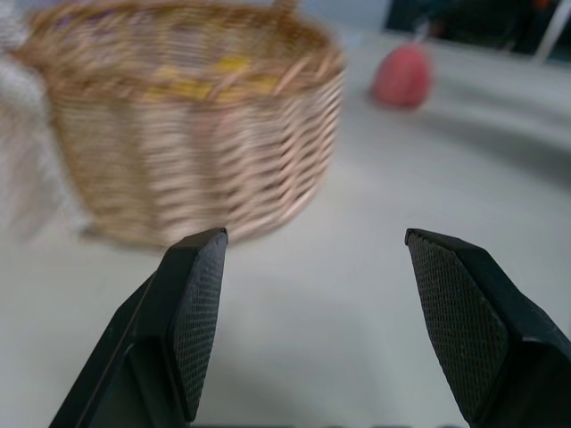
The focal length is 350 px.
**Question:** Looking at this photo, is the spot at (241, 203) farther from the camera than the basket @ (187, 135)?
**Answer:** yep

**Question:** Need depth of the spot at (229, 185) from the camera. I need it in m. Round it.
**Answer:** I'd estimate 0.19 m.

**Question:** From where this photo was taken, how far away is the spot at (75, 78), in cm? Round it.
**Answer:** The spot at (75, 78) sits about 14 cm away.

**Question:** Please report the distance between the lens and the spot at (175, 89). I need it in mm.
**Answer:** I'd estimate 149 mm.

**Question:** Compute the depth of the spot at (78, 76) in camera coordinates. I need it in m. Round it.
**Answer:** Somewhere near 0.14 m.

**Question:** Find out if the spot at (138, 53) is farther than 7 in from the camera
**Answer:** yep

